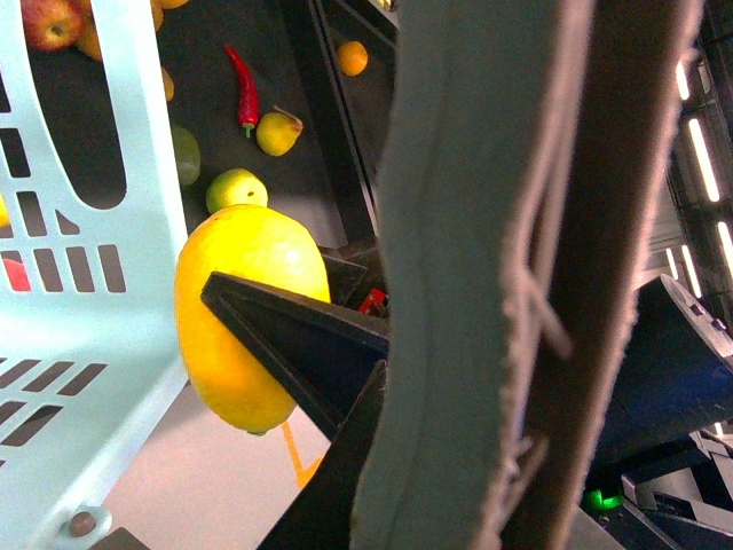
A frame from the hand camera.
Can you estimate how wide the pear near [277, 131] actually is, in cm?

6.7 cm

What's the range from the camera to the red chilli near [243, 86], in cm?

75.4 cm

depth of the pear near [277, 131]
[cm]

75.8 cm

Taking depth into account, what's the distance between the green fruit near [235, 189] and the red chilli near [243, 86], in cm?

23.7 cm

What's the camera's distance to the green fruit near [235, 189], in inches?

24.6 in

